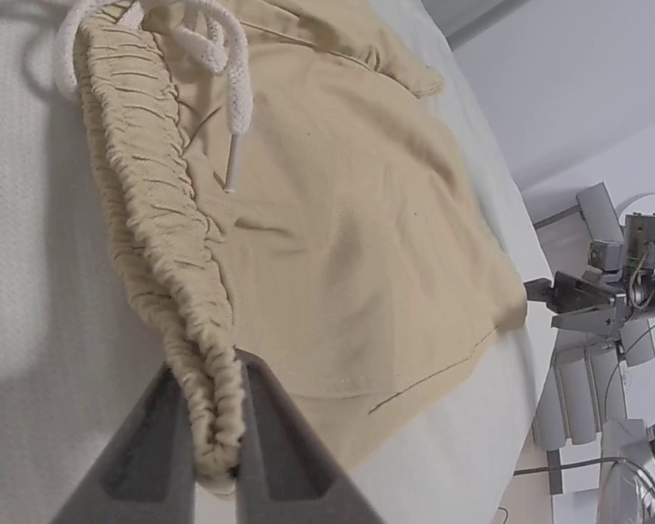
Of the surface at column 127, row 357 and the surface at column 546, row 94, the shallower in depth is the surface at column 127, row 357.
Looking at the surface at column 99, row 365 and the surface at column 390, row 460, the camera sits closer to the surface at column 99, row 365.
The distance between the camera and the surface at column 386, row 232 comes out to 236 mm.
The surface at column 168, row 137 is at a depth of 100 mm.
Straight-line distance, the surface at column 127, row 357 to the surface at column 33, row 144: 71 mm.
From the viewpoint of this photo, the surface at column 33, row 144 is 86 mm away.
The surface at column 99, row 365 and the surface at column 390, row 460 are 156 mm apart.
